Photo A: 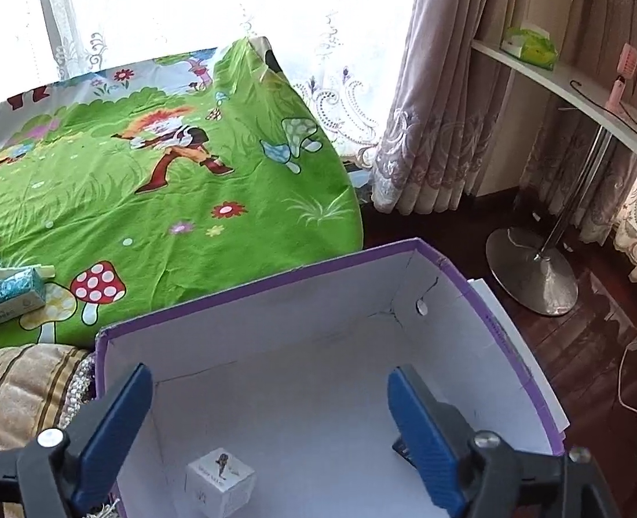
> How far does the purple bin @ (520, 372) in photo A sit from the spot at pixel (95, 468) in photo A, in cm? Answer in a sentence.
The spot at pixel (95, 468) in photo A and the purple bin @ (520, 372) in photo A are 28.8 cm apart.
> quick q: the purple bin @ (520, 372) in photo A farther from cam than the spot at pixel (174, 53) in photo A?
No
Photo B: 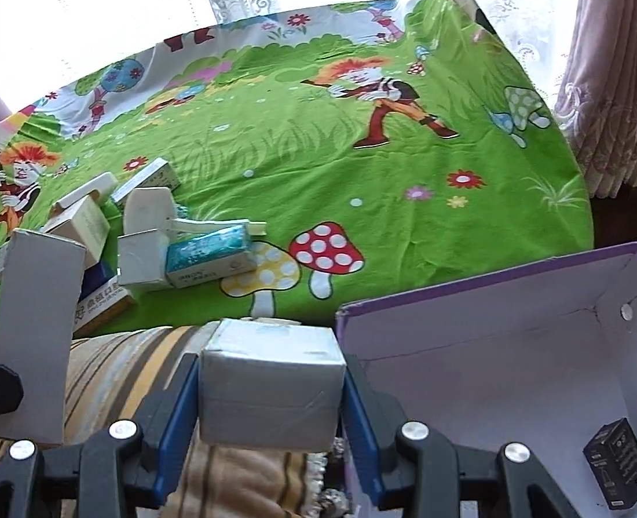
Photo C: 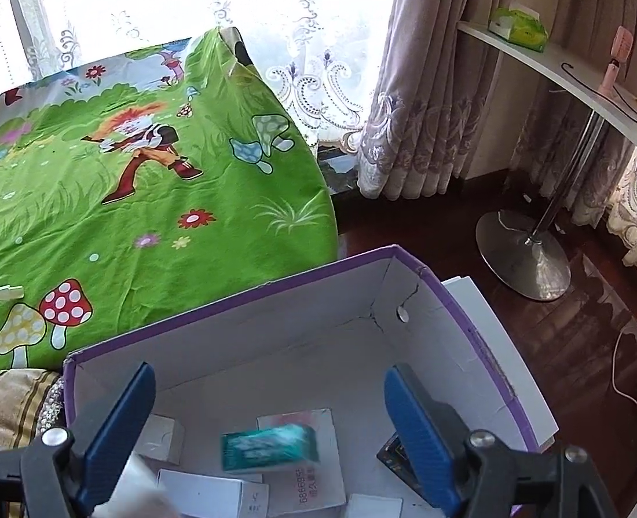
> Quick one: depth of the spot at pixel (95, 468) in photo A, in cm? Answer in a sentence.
Looking through the camera, the spot at pixel (95, 468) in photo A is about 5.9 cm away.
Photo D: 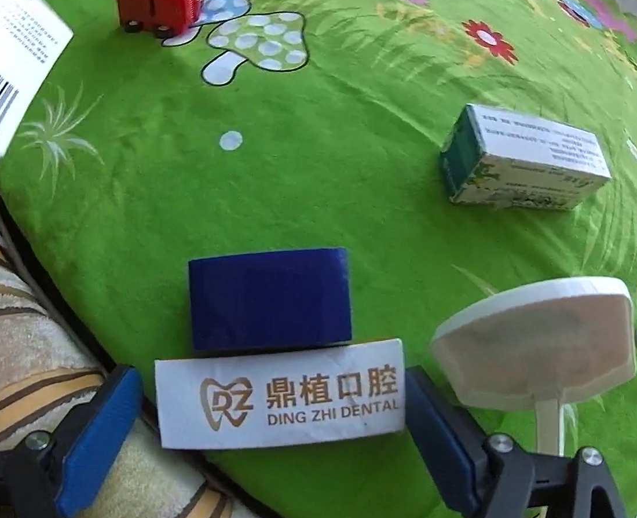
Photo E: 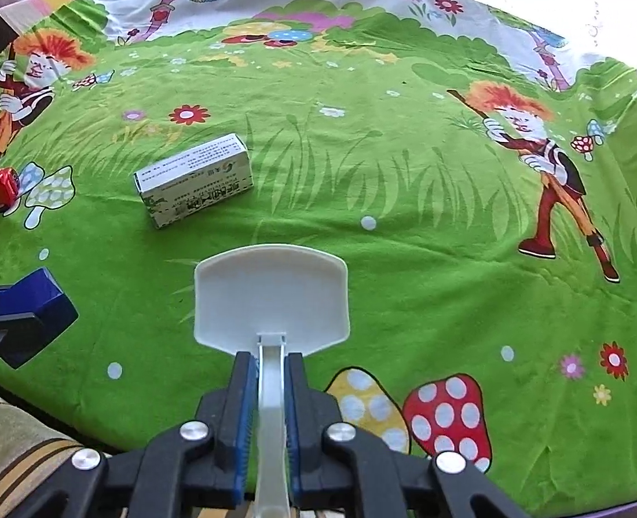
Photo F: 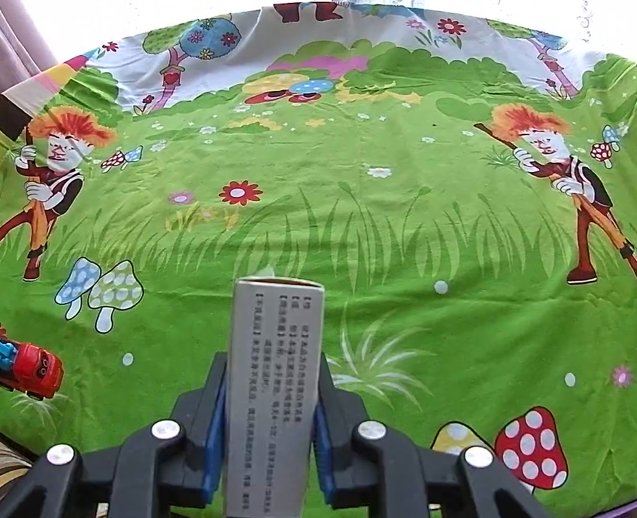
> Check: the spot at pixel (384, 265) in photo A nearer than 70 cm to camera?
Yes
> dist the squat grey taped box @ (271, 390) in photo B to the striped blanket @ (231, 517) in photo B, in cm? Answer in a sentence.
The real-world distance between the squat grey taped box @ (271, 390) in photo B and the striped blanket @ (231, 517) in photo B is approximately 6.7 cm.
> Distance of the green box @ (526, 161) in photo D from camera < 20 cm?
Yes
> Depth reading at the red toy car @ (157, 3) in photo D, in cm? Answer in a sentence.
The red toy car @ (157, 3) in photo D has a depth from the camera of 13.9 cm.
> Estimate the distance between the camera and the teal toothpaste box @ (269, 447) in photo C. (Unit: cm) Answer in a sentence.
The range from the camera to the teal toothpaste box @ (269, 447) in photo C is 24.5 cm.
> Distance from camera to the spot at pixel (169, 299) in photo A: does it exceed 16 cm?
Yes
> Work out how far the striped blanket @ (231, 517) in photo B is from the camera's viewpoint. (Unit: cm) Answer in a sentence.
The striped blanket @ (231, 517) in photo B lies at roughly 11.2 cm from the camera.
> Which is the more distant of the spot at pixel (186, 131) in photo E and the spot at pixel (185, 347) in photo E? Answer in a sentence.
Of the spot at pixel (186, 131) in photo E and the spot at pixel (185, 347) in photo E, the more remote from the camera is the spot at pixel (186, 131) in photo E.
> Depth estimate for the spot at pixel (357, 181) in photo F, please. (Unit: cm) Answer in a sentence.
The range from the camera to the spot at pixel (357, 181) in photo F is 31.1 cm.
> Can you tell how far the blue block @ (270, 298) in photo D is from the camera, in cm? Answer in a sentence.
Along the camera's viewing axis, the blue block @ (270, 298) in photo D is 10.0 cm out.
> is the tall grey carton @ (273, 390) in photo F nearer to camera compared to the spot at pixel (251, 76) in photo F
Yes
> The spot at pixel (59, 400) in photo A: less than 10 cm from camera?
No
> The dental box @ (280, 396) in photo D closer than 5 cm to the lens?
No
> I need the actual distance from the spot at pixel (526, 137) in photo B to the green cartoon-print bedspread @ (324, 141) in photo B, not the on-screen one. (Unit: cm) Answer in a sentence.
The 3D distance between the spot at pixel (526, 137) in photo B and the green cartoon-print bedspread @ (324, 141) in photo B comes to 22.6 cm.
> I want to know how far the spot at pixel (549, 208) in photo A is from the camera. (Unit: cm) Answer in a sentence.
Along the camera's viewing axis, the spot at pixel (549, 208) in photo A is 132.8 cm out.
